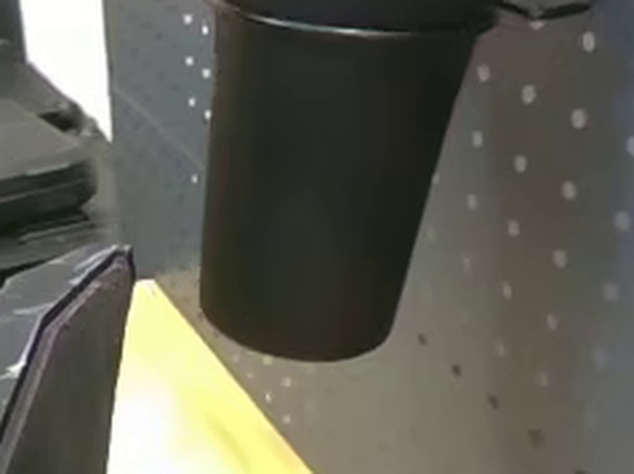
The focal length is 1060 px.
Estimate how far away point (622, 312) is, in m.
0.327
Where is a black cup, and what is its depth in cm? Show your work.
Location: (328, 110)
Edges: (210, 135), (433, 175)
Apparent size = √((433 − 210)² + (175 − 135)²) = 227 px
Real size ≈ 6.4 cm
Distance = focal length × real size ÷ apparent size = 1060 × 6.4 ÷ 227 = 29.9 cm
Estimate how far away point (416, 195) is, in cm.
29.8
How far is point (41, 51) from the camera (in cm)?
145.7
